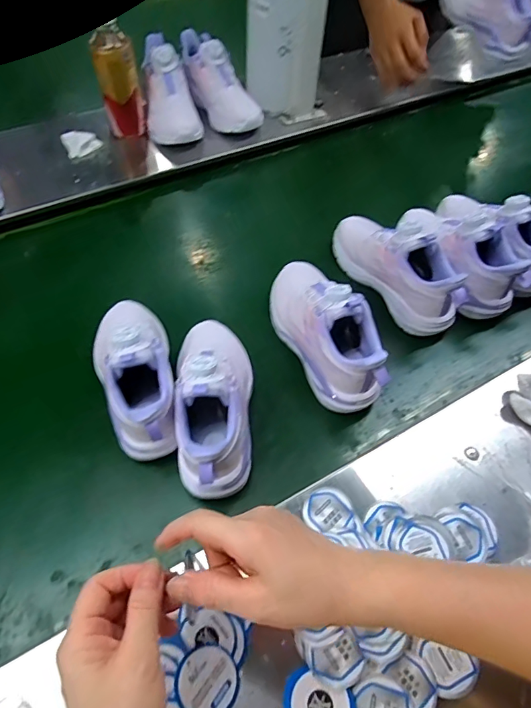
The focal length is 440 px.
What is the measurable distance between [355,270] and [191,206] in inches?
12.15

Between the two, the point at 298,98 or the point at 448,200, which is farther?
the point at 298,98

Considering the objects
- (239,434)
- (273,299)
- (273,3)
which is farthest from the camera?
(273,3)

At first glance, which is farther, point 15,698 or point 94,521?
point 94,521

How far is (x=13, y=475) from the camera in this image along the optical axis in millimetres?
480

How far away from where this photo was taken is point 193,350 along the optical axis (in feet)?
1.625

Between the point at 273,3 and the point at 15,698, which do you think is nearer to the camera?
the point at 15,698

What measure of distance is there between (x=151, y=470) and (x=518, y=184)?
0.874 metres

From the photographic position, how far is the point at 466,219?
580 mm

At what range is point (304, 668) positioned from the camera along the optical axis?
351mm

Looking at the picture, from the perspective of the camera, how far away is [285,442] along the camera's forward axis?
1.612 ft

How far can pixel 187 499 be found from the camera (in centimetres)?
45.8

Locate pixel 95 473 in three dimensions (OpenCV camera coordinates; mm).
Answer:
(-184, 130, 477)

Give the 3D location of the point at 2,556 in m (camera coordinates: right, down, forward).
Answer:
(-0.253, 0.195, 0.423)

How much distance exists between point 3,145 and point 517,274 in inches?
31.47

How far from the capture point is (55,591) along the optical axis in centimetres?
40.7

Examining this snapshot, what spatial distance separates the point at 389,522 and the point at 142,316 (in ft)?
1.163

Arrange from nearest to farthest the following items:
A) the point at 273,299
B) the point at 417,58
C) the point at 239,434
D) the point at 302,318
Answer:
1. the point at 239,434
2. the point at 302,318
3. the point at 273,299
4. the point at 417,58

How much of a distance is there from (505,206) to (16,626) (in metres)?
0.741

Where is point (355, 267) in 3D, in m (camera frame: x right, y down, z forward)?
(0.129, -0.124, 0.629)

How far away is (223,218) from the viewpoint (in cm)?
77.8

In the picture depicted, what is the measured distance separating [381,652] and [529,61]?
1.407 metres

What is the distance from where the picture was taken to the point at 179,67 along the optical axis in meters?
0.745
